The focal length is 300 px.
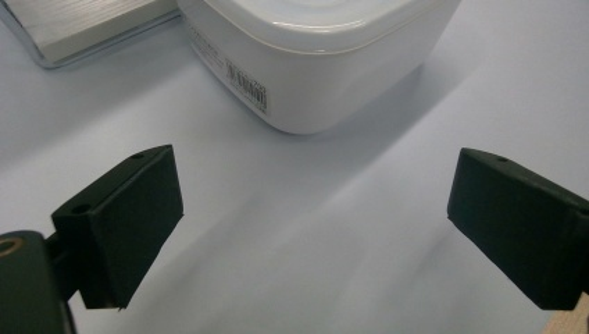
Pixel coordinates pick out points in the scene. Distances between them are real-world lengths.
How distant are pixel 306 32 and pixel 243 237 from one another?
3.14 inches

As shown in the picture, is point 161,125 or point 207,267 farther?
point 161,125

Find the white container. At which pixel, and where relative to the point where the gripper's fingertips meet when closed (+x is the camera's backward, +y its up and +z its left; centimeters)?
[313, 63], offset (1.1, 3.6, 0.4)

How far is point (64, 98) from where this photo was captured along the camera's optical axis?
6.02 inches

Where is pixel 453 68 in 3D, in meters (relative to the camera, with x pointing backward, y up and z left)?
(-0.178, 0.058, -0.095)

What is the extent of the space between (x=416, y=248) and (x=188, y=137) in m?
0.114

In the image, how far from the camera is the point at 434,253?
124 mm

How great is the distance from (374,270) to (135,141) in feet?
0.400

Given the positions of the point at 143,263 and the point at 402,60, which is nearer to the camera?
the point at 143,263

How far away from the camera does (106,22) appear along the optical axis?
0.161 metres

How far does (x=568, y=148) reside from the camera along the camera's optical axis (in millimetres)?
155

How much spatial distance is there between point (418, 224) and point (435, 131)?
53 millimetres

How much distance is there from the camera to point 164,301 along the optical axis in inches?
4.32

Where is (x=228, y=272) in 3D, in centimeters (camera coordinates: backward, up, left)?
(-11.6, -4.0, 2.5)

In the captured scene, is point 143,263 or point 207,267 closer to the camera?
point 143,263

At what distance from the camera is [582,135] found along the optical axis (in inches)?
6.26

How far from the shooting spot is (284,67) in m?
0.105

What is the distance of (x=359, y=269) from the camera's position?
0.391 ft
